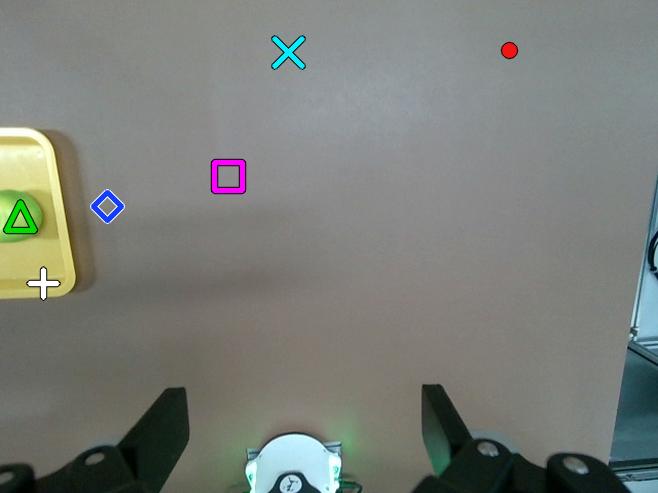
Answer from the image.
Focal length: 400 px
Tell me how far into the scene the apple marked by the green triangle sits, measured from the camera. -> about 57.9 cm
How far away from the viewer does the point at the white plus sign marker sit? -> about 65.0 cm
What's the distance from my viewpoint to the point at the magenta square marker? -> about 64.7 cm
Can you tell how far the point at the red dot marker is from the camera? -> about 63.3 cm
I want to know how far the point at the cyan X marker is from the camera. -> about 60.9 cm
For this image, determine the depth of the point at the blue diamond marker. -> about 64.4 cm
